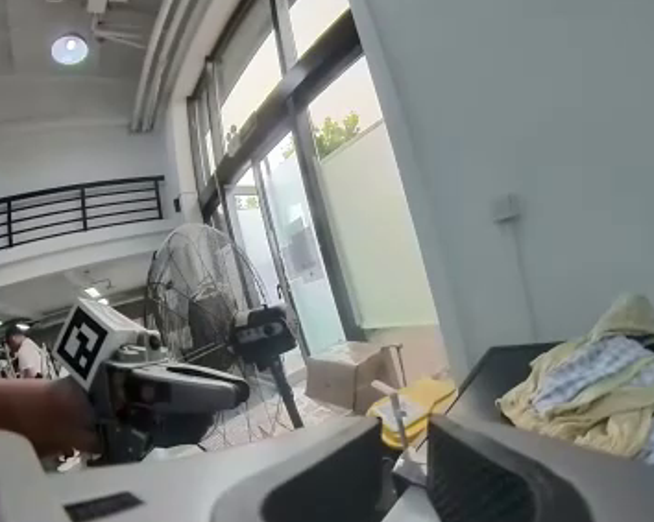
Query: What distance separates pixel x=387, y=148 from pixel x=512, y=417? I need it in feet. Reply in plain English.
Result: The estimated distance from pixel x=512, y=417 to pixel x=387, y=148 is 4.9 feet.
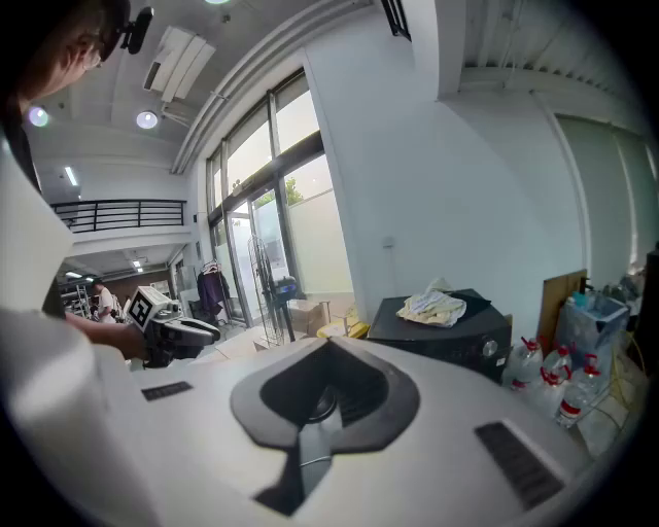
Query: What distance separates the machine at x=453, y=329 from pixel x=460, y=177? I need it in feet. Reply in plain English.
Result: The estimated distance from pixel x=460, y=177 to the machine at x=453, y=329 is 3.6 feet.
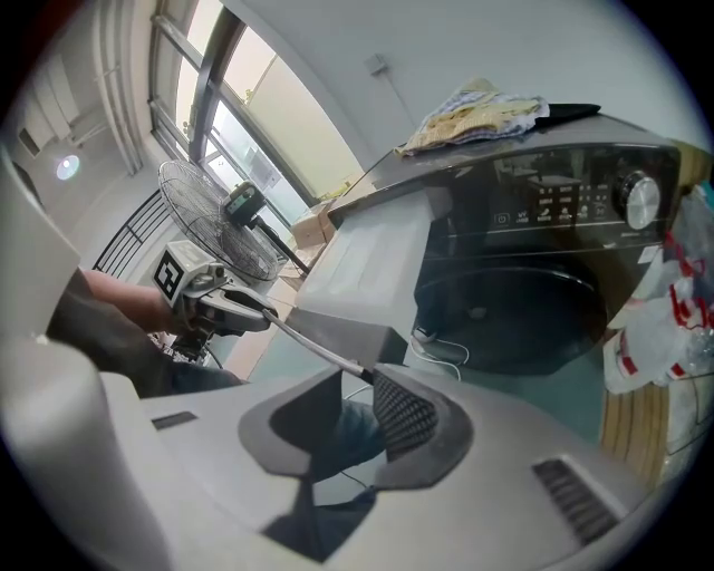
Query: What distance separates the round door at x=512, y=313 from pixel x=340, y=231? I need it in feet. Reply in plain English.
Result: The estimated distance from pixel x=340, y=231 to the round door at x=512, y=313 is 1.2 feet.
